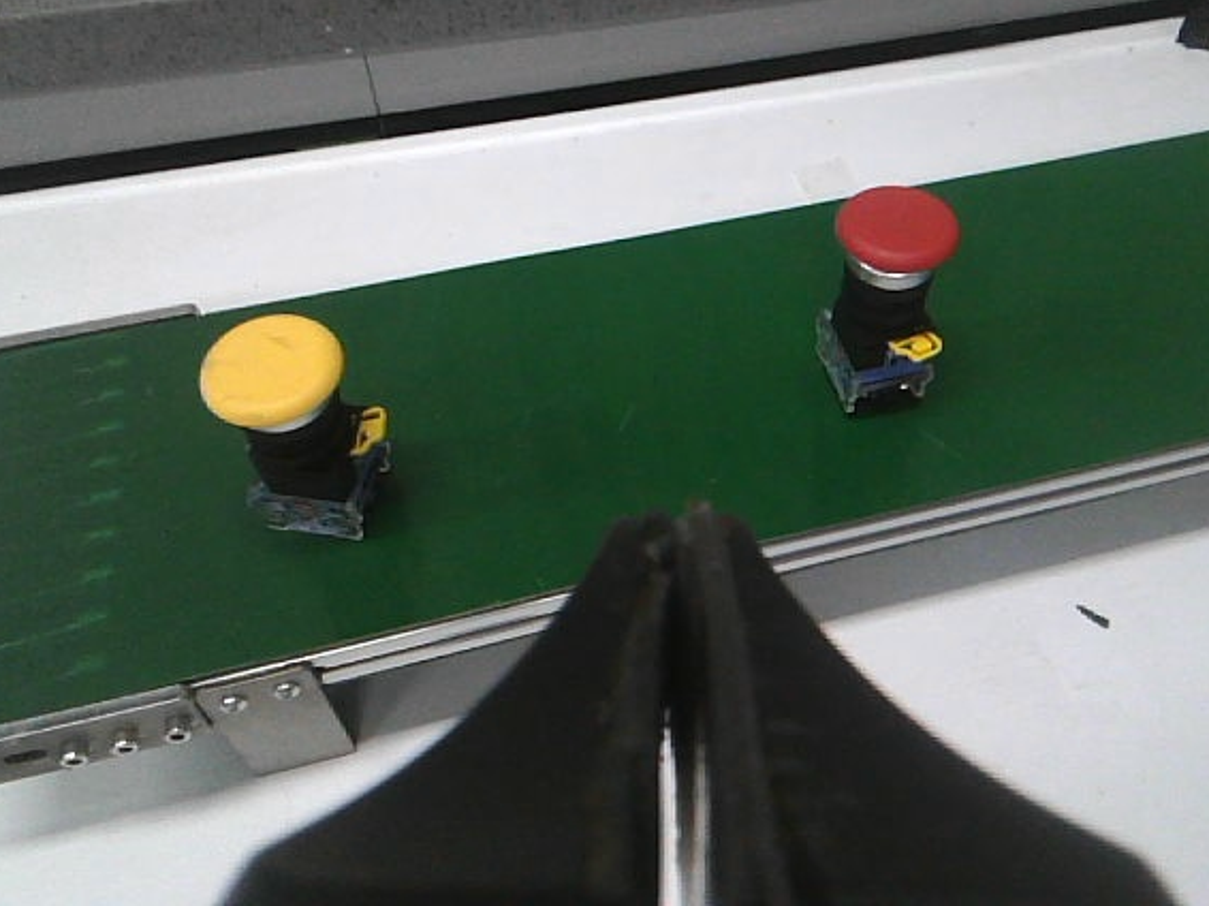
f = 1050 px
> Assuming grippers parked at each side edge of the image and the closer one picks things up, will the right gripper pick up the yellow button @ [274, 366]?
no
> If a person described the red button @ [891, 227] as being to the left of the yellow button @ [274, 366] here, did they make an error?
yes
